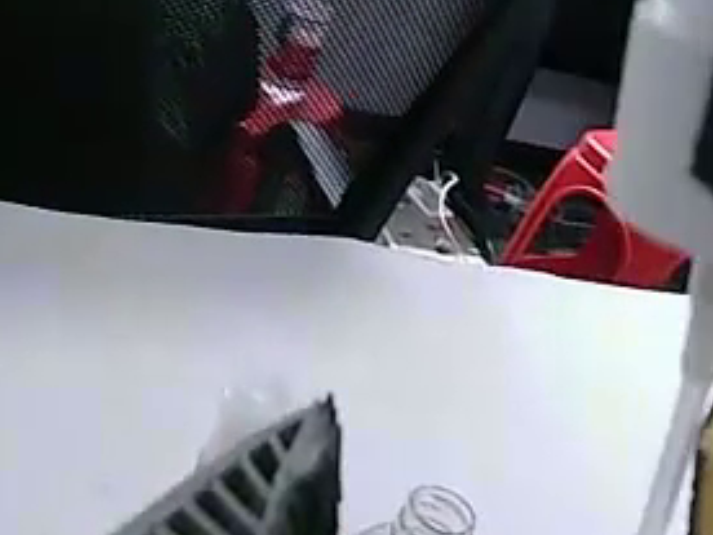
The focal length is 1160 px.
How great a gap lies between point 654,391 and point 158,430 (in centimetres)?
28.3

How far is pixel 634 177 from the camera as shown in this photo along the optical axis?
101 mm

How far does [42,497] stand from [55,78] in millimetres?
268

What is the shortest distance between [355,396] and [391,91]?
245 mm

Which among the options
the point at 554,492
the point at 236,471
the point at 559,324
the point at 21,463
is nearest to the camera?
the point at 236,471

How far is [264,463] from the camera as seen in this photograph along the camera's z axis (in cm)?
11.6

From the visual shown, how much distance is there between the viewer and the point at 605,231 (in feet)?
6.545

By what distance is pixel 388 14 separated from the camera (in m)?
0.634

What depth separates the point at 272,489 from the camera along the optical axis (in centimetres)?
11.1

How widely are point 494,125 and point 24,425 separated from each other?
216.4 cm

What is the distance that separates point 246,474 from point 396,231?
7.382 ft

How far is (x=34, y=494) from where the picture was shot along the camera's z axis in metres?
0.416

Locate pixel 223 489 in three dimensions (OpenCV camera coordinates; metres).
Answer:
(-0.012, 0.020, 0.109)

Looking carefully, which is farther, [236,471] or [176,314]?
[176,314]

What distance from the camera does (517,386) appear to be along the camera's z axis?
0.578 m

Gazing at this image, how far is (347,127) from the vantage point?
723 mm

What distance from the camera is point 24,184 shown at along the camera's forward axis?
2.168 ft

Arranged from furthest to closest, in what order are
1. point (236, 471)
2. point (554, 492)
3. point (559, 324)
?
point (559, 324) > point (554, 492) > point (236, 471)

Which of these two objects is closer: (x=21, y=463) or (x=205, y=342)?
(x=21, y=463)

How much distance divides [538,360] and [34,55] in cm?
30.2

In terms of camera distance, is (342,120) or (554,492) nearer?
(554,492)

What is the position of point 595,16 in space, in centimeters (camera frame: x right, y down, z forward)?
(51.9, -54.4, 247.4)

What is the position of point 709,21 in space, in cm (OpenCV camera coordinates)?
(2.9, -2.0, 9.3)
